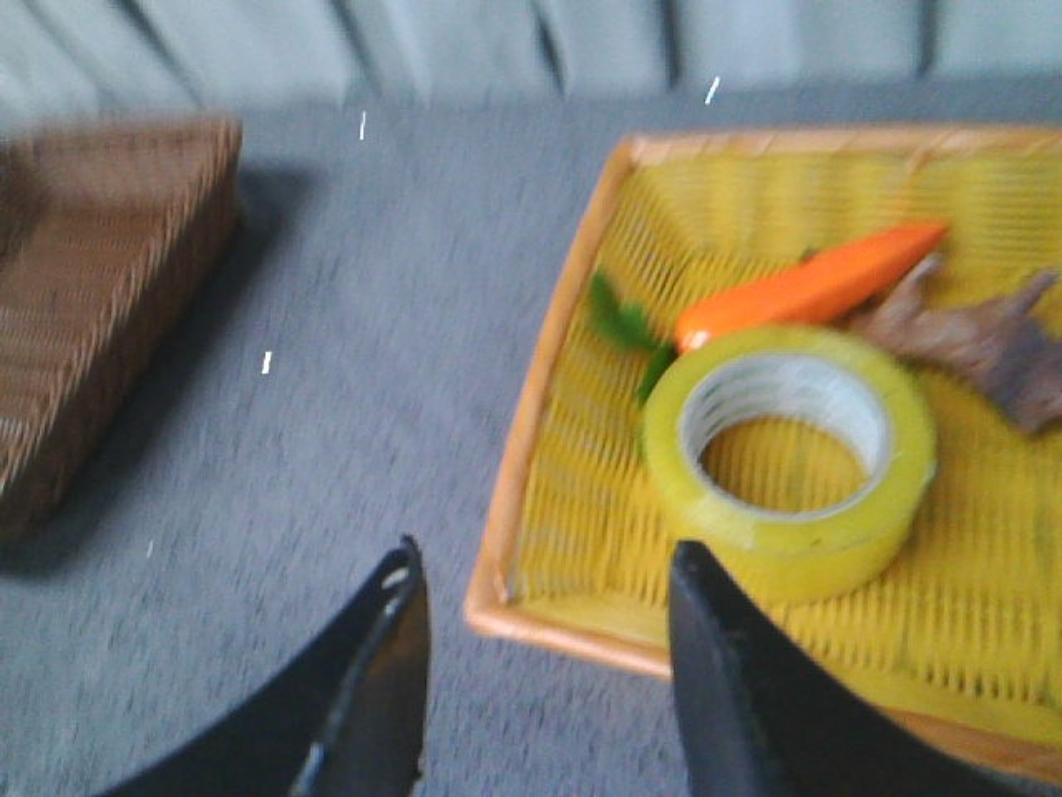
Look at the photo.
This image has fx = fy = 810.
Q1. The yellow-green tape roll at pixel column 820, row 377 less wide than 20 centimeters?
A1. yes

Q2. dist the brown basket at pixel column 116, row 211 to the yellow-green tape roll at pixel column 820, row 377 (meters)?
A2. 0.530 meters

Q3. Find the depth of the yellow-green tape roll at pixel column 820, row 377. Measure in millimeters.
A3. 345 millimeters

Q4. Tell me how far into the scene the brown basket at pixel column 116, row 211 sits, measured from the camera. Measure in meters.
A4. 0.618 meters

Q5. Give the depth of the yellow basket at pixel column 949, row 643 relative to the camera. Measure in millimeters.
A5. 312 millimeters

